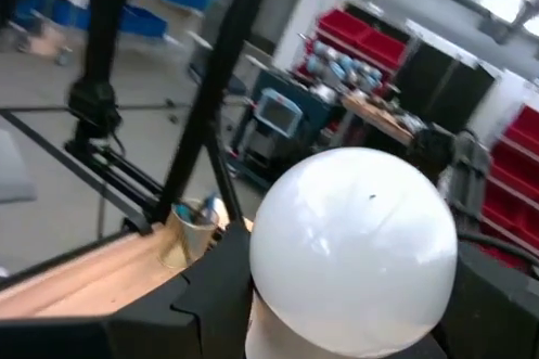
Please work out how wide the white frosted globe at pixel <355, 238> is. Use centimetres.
5.2 centimeters
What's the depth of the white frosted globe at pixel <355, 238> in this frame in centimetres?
8.3 centimeters
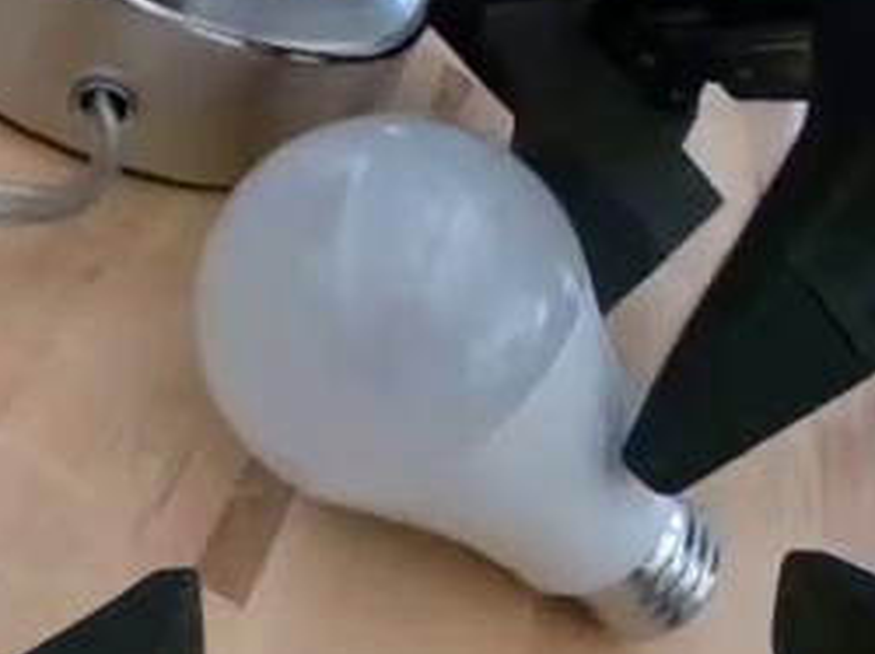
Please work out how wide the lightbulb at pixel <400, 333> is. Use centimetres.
5.1 centimeters
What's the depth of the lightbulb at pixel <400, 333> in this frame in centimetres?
15.3 centimeters
